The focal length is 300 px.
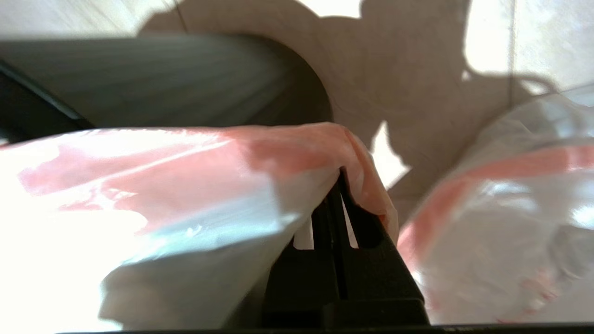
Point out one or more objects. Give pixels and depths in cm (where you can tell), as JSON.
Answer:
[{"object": "new bag", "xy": [139, 186]}, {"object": "full trash bag", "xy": [510, 223], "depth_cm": 24.1}]

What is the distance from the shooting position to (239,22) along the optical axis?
0.30m

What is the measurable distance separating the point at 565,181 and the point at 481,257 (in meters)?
0.09

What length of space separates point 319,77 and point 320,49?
2.7cm

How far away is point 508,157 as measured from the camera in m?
0.24

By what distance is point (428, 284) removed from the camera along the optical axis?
0.829 feet

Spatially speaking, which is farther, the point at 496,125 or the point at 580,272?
the point at 496,125

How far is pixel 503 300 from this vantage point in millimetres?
240

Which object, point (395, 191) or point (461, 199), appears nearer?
point (461, 199)

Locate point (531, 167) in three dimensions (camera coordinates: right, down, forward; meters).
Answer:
(0.181, -0.001, 0.229)

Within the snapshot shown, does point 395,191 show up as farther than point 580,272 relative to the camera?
Yes

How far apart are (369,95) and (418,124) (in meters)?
0.06

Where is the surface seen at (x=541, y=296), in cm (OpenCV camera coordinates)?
(18.3, 9.6, 22.2)

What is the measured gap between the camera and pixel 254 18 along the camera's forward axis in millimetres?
295

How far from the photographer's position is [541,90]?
25.4 centimetres

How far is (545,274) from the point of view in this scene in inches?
9.02

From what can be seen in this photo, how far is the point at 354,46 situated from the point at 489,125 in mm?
143

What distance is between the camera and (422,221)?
25.3 cm
